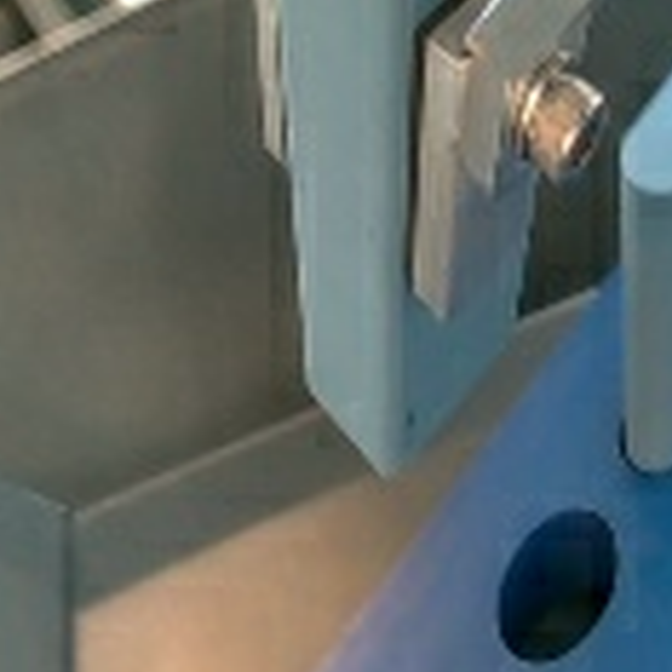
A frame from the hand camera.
How far off is pixel [2, 169] from whoever took this picture?
33.9 cm.
How far off is pixel [531, 456] from whoever took this picture?
30.5 cm.
How far off is pixel [2, 358] from whoever took this picture?
37.2 cm.
